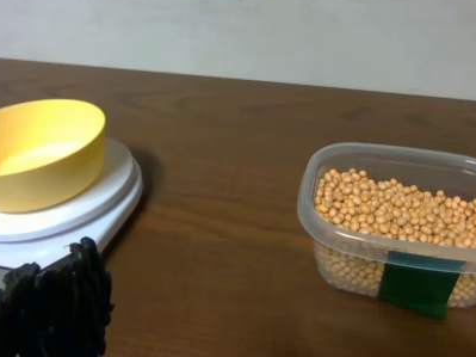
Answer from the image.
Q: in the gripper frame, how should the end effector translate to align with the green label at pixel (415, 289), in mm? Roughly is fine.
83 right; 128 down
how far r the fingers from the bowl at pixel (20, 155)
[mm] Roughly is fine.
349
What advance is still needed to bring the fingertips level with the green label at pixel (415, 289), in mm? Roughly is fine.
124
